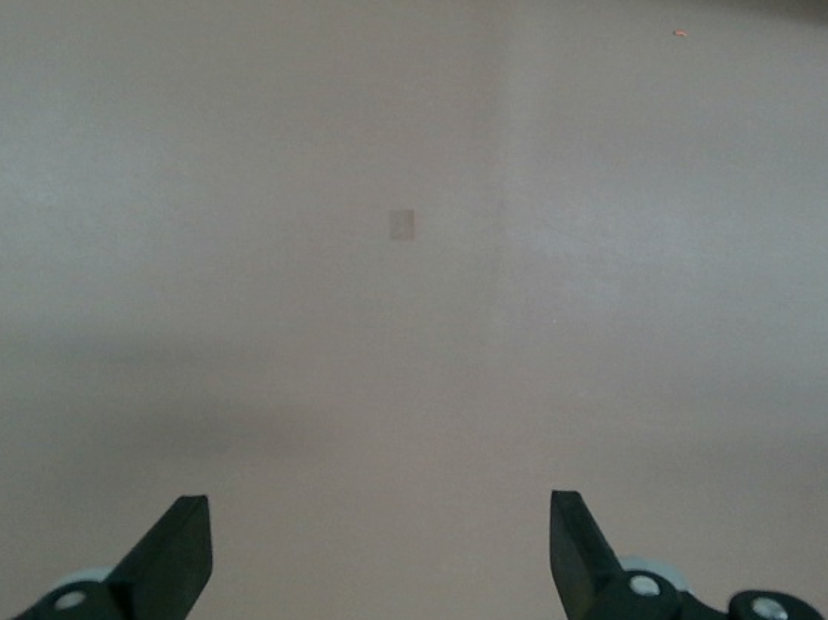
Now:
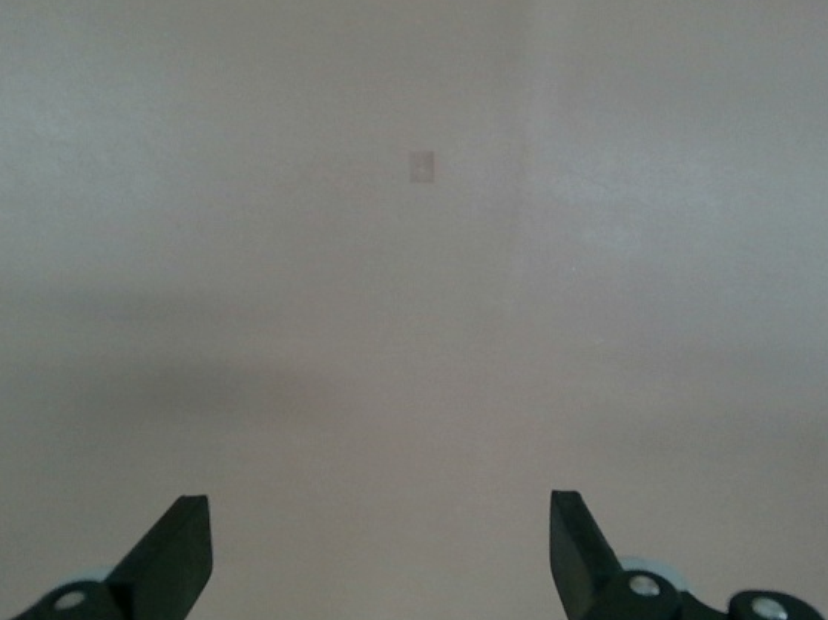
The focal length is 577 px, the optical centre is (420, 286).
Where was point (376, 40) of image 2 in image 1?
[355, 105]
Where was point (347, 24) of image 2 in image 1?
[328, 90]
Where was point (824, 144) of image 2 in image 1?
[794, 194]
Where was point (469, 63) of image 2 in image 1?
[446, 124]
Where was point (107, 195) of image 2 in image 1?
[93, 258]
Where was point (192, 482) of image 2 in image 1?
hidden
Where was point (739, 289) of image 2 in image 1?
[720, 338]
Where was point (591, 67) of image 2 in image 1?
[564, 126]
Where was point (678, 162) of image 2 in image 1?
[653, 215]
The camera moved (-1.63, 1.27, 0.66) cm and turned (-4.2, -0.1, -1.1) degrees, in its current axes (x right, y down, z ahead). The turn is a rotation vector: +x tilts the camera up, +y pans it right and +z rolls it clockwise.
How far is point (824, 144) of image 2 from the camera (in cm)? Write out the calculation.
Same point in image 1: (794, 194)
Lens distortion: small
Corrected for the turn = (794, 194) rotated by (4.2, 0.1, 1.1) degrees = (803, 157)
Disparity in x = 803 - 824 = -21 px
Pixels from centre = 803 - 420 = 383 px
Depth = (focal length * move right - pixels from centre * move ahead) / disparity = (577 * (-1.63) - 383 * 0.66) / (-21) = (-940.51 - 252.78) / (-21) = -1193.29 / (-21) = 56.8 cm
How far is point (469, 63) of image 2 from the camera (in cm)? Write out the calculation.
Same point in image 1: (446, 124)
Lens distortion: small
Corrected for the turn = (446, 124) rotated by (4.2, 0.1, 1.1) degrees = (451, 78)
Disparity in x = 451 - 469 = -18 px
Pixels from centre = 451 - 420 = 31 px
Depth = (focal length * move right - pixels from centre * move ahead) / disparity = (577 * (-1.63) - 31 * 0.66) / (-18) = (-940.51 - 20.46) / (-18) = -960.97 / (-18) = 53.4 cm
